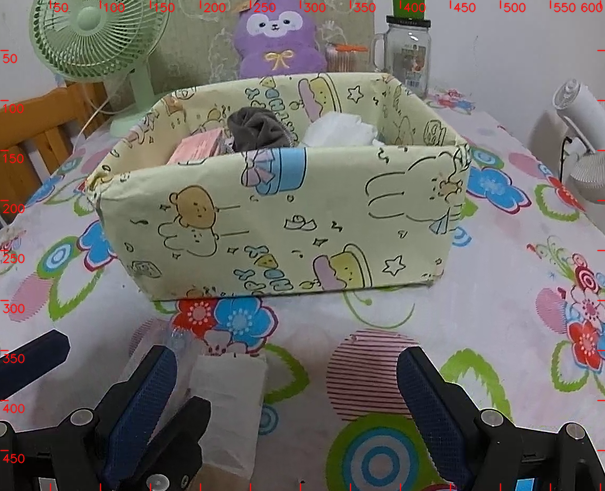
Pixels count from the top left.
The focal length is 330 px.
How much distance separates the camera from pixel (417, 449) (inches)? 5
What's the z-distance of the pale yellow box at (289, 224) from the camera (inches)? 6
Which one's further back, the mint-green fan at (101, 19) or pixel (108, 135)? pixel (108, 135)
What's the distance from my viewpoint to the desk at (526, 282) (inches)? 8
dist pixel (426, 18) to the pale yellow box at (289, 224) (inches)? 24
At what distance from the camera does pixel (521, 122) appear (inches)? 25
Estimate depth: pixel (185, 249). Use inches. 6
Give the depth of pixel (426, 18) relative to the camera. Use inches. 19
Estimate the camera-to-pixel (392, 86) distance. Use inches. 9
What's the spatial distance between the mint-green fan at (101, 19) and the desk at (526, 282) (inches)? 21
